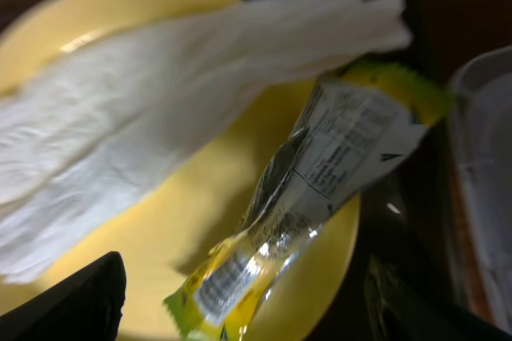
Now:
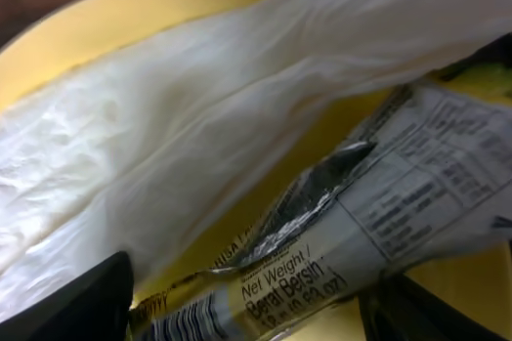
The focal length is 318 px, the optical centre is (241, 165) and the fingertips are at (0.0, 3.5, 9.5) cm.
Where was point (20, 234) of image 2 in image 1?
[43, 170]
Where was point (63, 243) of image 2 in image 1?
[76, 176]
